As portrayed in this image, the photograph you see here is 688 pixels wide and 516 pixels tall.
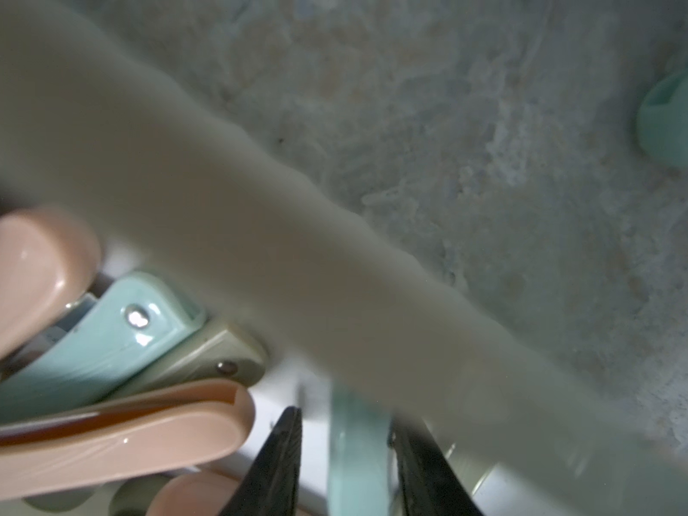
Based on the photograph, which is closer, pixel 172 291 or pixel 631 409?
pixel 172 291

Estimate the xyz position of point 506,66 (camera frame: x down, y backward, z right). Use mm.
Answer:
(-43, -70, 39)

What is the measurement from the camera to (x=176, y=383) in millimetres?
83

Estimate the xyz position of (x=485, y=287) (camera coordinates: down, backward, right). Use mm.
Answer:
(9, -91, 44)

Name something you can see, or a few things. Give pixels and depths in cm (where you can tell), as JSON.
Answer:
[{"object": "blurred teal fruit knife", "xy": [356, 447], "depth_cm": 10.0}, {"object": "box wall", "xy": [234, 223]}]

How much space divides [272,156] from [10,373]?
9.3 cm

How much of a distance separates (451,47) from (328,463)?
4.80 inches

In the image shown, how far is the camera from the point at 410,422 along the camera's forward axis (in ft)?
0.28

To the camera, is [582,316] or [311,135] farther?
[582,316]

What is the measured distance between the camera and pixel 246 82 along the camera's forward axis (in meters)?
0.07

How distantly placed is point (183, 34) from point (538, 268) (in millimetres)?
110

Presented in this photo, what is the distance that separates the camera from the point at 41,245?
65 mm

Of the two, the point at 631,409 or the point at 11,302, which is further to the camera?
the point at 631,409

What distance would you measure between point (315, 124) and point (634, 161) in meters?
0.09

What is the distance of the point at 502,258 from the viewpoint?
0.09 m

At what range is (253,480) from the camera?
6.5 centimetres

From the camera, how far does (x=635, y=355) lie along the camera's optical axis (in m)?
0.10

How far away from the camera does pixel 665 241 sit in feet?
0.29
